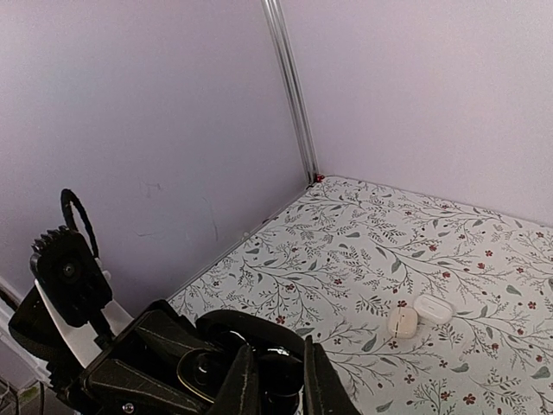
Input: Tell me if the point at (403, 47) is nearer to the camera than 20 centimeters.
[A] No
[B] Yes
Output: A
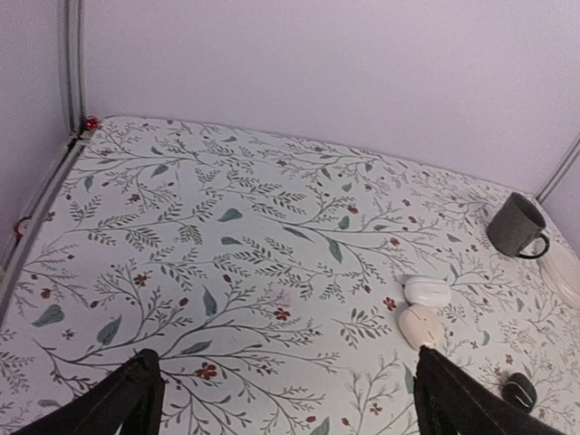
Input: Tell me if the point at (354, 367) is nearer to the camera than 10 centimeters.
[A] Yes
[B] No
Output: B
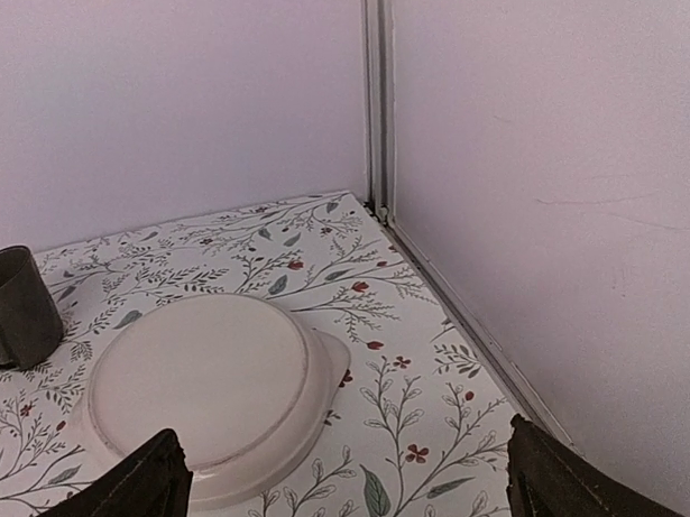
Input: Tell me if the point at (196, 426) is nearer to the camera than 7.9 centimeters.
[A] Yes
[B] No
Output: B
